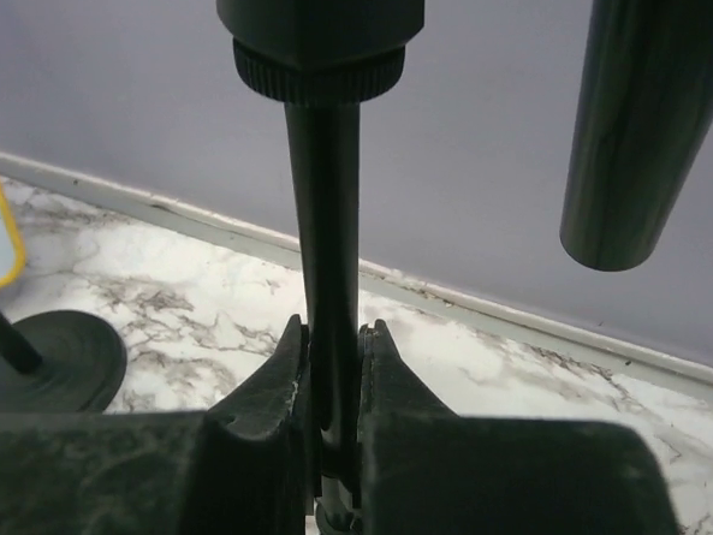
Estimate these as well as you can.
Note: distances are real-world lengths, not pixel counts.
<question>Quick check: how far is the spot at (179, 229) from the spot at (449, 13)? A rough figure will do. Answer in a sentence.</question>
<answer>The estimated distance from the spot at (449, 13) to the spot at (179, 229) is 31 centimetres.</answer>
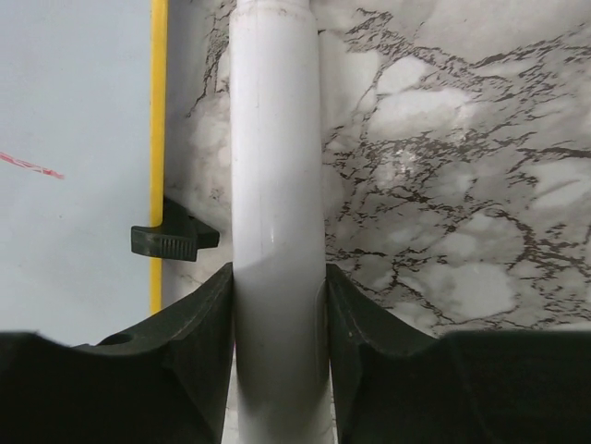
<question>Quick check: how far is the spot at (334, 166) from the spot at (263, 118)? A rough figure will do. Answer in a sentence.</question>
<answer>The estimated distance from the spot at (263, 118) to the spot at (334, 166) is 4 centimetres.</answer>
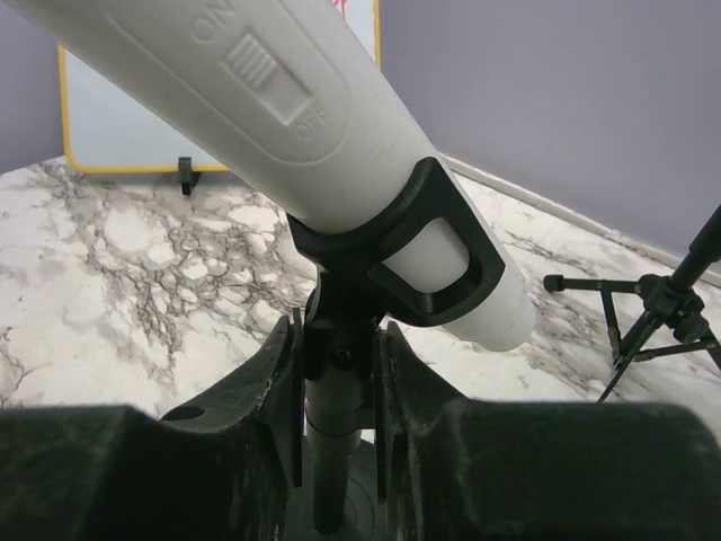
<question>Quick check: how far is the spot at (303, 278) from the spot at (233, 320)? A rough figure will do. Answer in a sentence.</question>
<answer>The estimated distance from the spot at (233, 320) to the spot at (303, 278) is 8 centimetres.</answer>
